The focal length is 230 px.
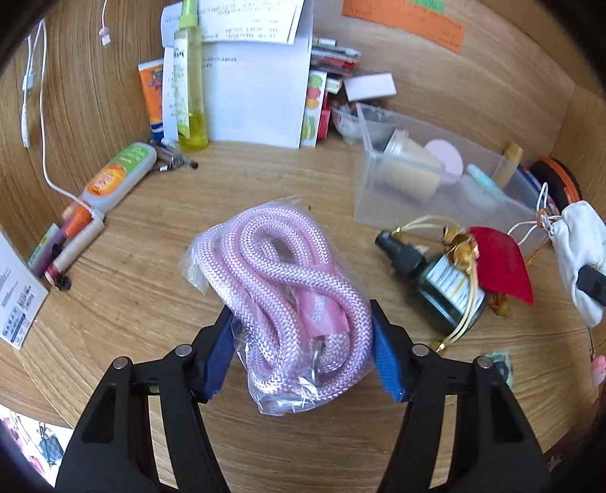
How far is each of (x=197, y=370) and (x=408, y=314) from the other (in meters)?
0.14

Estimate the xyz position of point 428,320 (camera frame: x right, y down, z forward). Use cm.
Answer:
(9.3, 5.6, 14.8)

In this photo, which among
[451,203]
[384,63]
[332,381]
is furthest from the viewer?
[384,63]

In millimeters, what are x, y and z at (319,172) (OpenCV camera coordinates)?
(19, -85, 262)

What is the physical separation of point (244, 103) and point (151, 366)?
0.993 feet

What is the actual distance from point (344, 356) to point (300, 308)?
29 millimetres

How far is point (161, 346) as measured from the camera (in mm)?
115

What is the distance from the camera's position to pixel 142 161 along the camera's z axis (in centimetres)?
21.1

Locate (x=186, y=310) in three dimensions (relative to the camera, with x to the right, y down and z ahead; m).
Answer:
(-0.077, 0.043, 0.135)

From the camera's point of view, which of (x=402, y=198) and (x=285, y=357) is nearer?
(x=285, y=357)

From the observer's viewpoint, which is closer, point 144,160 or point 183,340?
point 183,340

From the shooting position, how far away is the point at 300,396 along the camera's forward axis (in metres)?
0.09

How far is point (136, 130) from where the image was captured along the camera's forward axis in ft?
0.79

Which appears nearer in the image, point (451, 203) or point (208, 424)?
point (208, 424)

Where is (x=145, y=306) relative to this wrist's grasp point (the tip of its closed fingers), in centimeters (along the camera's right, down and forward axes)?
(-10.9, 0.7, 0.0)

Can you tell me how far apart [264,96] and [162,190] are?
0.555ft

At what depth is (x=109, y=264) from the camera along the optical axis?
0.476 ft

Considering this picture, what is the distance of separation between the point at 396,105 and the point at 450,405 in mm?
421

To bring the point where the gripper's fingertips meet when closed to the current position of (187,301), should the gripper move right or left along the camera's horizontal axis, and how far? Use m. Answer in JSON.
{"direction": "left", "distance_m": 0.077}

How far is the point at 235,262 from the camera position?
0.343 ft

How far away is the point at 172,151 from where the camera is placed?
0.26 meters

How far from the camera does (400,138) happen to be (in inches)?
7.91

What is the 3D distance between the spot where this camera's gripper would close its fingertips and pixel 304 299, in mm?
28

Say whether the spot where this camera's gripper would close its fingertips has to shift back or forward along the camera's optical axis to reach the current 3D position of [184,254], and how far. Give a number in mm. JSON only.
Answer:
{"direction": "forward", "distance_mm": 34}

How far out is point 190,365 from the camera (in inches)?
2.69

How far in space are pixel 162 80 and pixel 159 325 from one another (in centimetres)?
31.9

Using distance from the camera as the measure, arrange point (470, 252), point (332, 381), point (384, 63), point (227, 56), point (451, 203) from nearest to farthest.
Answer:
1. point (332, 381)
2. point (470, 252)
3. point (451, 203)
4. point (227, 56)
5. point (384, 63)
